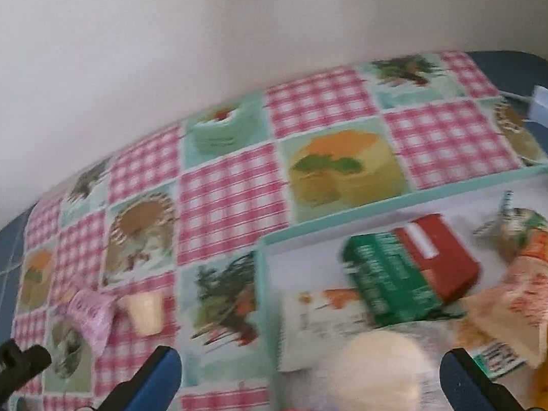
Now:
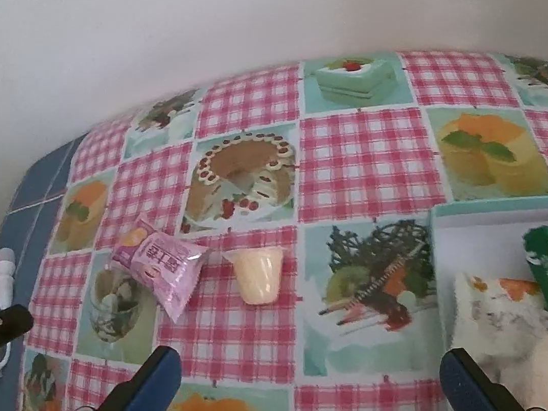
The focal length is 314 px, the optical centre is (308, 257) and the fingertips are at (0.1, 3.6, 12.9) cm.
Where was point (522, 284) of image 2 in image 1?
[348, 292]
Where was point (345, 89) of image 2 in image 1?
[215, 139]
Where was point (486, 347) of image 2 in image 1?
[309, 354]
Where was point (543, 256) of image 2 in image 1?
[359, 264]
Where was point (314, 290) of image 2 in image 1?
[188, 320]
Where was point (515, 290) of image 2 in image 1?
[340, 299]
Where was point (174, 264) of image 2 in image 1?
[92, 313]
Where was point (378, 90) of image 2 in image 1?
[241, 134]
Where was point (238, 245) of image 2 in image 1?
[138, 291]
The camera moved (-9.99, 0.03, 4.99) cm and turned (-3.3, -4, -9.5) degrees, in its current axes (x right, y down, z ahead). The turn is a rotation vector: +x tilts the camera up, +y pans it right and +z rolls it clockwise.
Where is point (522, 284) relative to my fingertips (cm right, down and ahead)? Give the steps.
Same point in image 1: (348, 292)
Lens distortion: too large to triangulate
Estimated depth ≈ 16.6 cm
Right of the camera ≈ 13.7 cm
Down from the camera ≈ 1.8 cm
Offset = (right, down, depth) − fingertips = (13.7, 1.8, 16.6) − (0.1, 3.6, 12.9) = (13.6, -1.8, 3.7) cm
Between the fingers? no
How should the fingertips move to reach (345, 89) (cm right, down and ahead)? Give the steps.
Same point in image 1: (215, 139)
Lens distortion: too large to triangulate
Estimated depth ≈ 29.2 cm
Right of the camera ≈ 3.9 cm
Down from the camera ≈ -17.5 cm
Offset = (right, down, depth) − fingertips = (3.9, -17.5, 29.2) − (0.1, 3.6, 12.9) = (3.8, -21.1, 16.3) cm
Between the fingers? no
